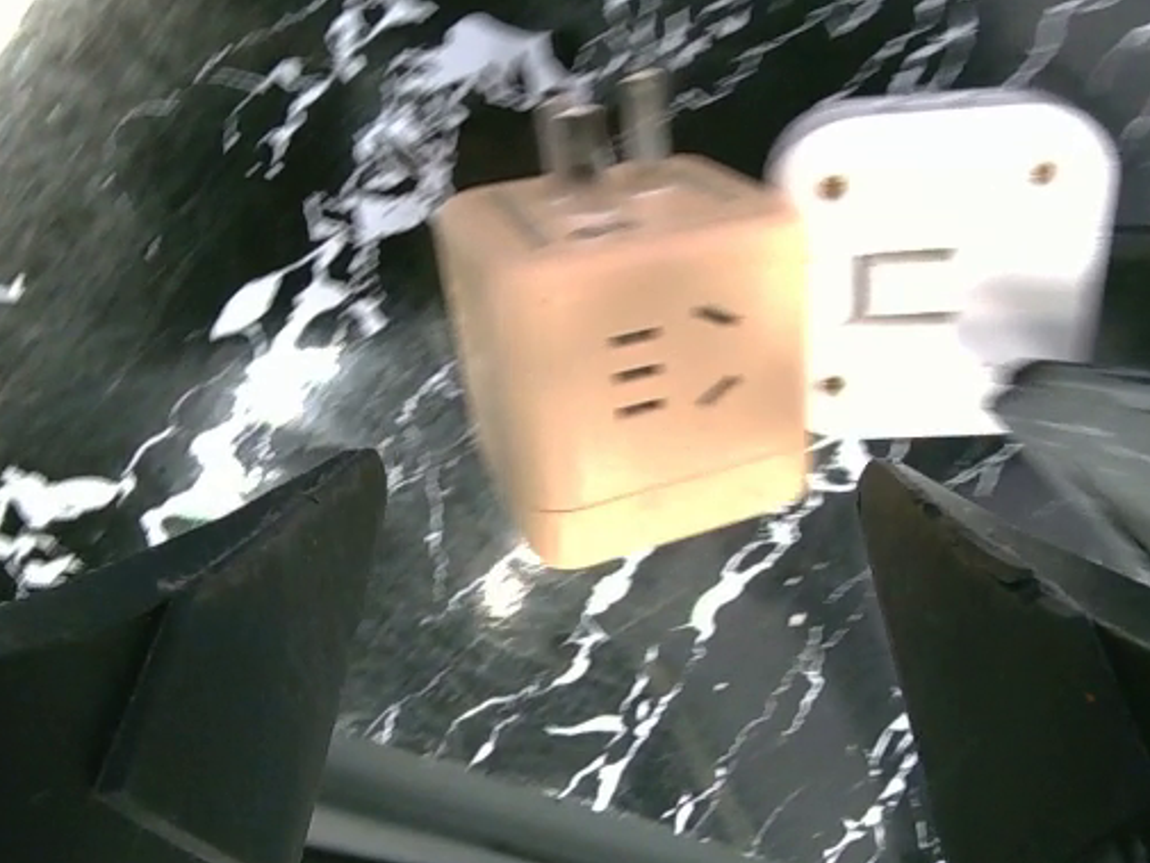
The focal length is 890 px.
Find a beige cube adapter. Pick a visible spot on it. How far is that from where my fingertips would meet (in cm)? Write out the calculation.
Where the fingertips would meet: at (622, 479), depth: about 14.9 cm
Beige cube adapter: at (622, 297), depth: about 13.7 cm
Ahead = object depth - fingertip depth = 13.7 - 14.9 = -1.2 cm
Right of the fingertips: about 0.0 cm
Down from the fingertips: about -3.0 cm
Distance = sqrt(ahead^2 + right^2 + down^2) = sqrt((-1.2)^2 + 0.0^2 + (-3.0)^2) = 3.2 cm
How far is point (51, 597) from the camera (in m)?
0.084
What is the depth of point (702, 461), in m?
0.153
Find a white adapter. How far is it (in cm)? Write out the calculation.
Location: (957, 208)
Opposite edges: (938, 96), (960, 432)
Size in pixels = sqrt((960 - 938)^2 + (432 - 96)^2) = 337 px
Real size: about 6.4 cm
Depth = focal length * real size / size in pixels = 890 * 6.4 / 337 = 16.9 cm
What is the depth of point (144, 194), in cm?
15.8
